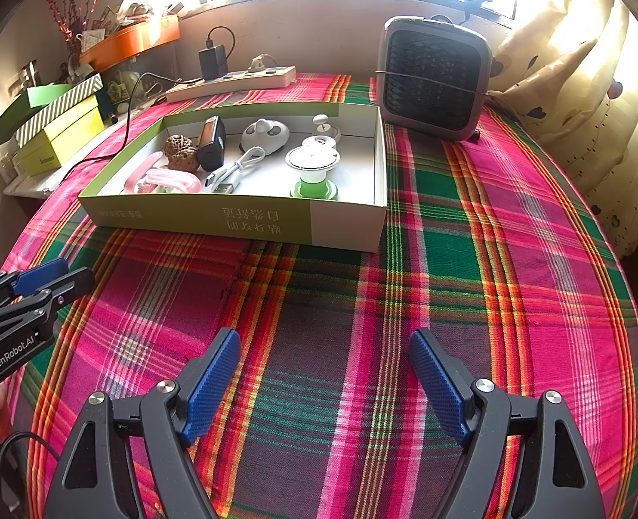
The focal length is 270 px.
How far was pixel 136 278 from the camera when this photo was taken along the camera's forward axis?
0.142 metres

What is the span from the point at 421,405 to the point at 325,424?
1.70 inches

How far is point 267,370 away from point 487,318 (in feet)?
0.386

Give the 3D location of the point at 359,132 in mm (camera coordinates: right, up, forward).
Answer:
(38, 121, 231)

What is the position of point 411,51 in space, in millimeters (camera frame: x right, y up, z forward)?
(88, 203, 186)

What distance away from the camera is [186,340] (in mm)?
119

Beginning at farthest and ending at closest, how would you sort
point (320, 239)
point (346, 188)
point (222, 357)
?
point (346, 188), point (320, 239), point (222, 357)

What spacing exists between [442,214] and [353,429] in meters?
0.148

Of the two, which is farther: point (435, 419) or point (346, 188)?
point (346, 188)

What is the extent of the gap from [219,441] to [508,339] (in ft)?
0.502

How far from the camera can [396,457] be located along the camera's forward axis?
85 millimetres

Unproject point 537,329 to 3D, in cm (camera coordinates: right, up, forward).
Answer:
(13.0, -4.1, 11.4)

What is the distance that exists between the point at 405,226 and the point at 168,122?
0.276m

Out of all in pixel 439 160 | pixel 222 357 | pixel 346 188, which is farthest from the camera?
pixel 439 160

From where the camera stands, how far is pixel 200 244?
0.158 metres

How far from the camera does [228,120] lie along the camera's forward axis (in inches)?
9.33

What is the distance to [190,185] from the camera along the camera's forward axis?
168mm

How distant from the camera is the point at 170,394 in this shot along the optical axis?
63 millimetres

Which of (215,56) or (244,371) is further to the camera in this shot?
(215,56)

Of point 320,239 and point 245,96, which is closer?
point 320,239

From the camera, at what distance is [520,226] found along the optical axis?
16.6 cm

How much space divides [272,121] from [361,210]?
149 mm

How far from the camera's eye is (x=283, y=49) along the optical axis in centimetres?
45.4
